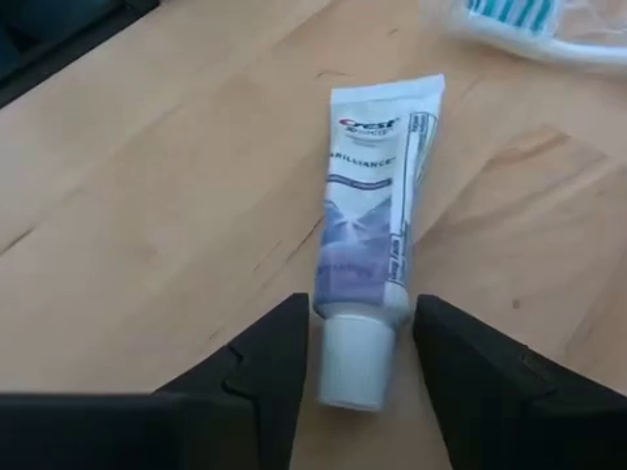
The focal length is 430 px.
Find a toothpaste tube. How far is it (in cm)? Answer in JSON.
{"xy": [384, 115], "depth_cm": 12.0}
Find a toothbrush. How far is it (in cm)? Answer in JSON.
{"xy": [510, 24], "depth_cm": 14.2}
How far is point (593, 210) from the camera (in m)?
0.123
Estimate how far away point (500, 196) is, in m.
0.127
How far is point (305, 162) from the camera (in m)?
0.135
